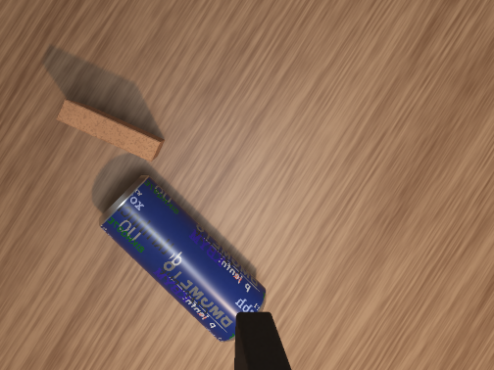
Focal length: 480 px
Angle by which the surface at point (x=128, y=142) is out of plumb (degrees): 90
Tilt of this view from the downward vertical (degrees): 10
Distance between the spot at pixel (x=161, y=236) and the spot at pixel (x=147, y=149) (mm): 71
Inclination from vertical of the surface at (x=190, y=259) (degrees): 75
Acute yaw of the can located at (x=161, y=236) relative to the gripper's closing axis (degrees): 44
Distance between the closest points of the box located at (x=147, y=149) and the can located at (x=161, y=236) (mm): 15
